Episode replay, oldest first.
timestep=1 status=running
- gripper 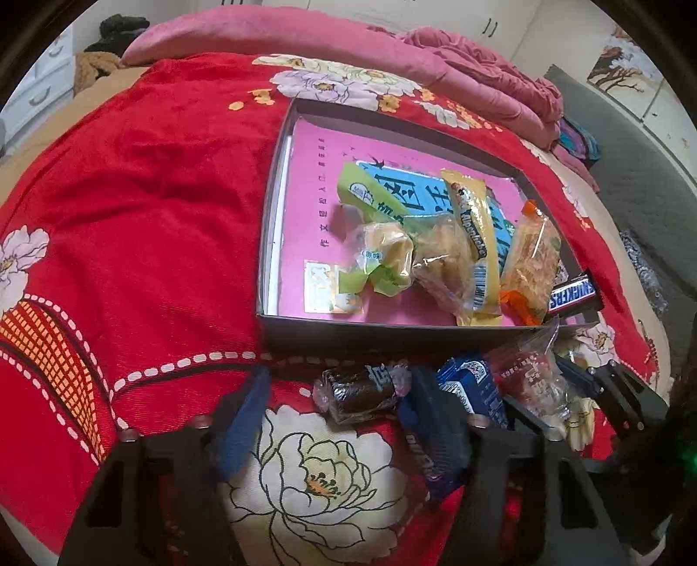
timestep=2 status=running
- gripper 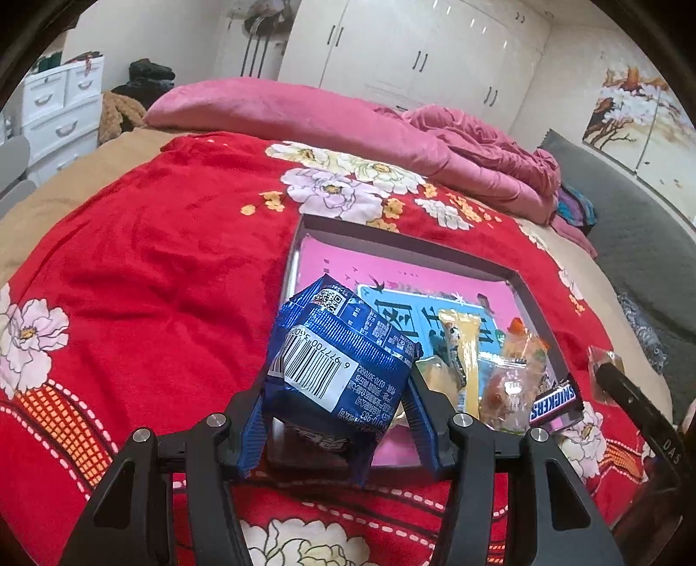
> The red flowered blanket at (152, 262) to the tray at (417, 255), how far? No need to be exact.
278 millimeters
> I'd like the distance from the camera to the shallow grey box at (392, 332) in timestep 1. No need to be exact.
115 millimeters
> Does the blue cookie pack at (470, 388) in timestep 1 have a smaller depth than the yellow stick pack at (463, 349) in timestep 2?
Yep
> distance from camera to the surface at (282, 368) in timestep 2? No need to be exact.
88 millimeters
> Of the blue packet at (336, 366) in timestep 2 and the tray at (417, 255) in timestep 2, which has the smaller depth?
The blue packet
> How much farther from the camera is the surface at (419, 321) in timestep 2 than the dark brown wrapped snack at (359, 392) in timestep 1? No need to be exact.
136 millimeters
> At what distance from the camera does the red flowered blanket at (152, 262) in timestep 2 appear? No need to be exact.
193 millimeters
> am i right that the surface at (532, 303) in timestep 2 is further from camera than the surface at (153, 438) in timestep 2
Yep
